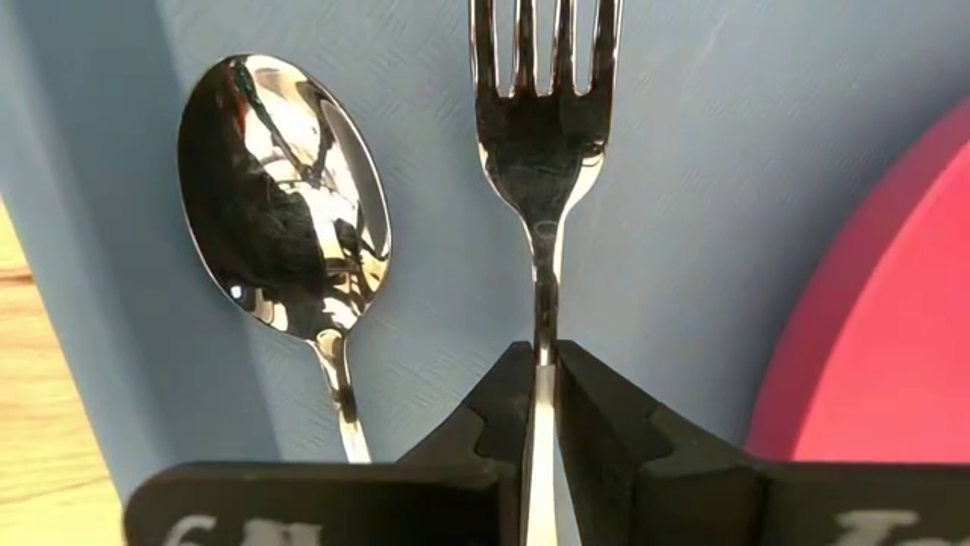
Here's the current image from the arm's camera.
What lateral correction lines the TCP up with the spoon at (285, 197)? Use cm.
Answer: 4.7 centimetres left
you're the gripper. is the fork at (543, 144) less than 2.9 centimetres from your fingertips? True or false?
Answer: False
